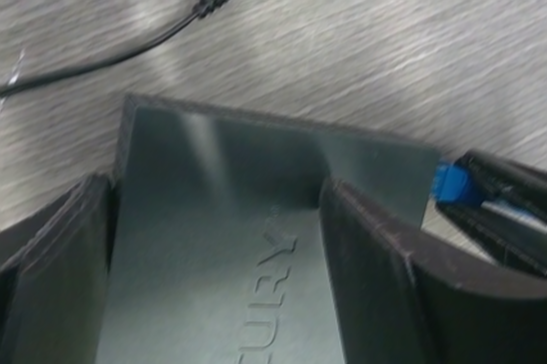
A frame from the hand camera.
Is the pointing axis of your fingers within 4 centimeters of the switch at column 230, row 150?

Yes.

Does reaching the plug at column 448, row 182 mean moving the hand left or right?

Right.

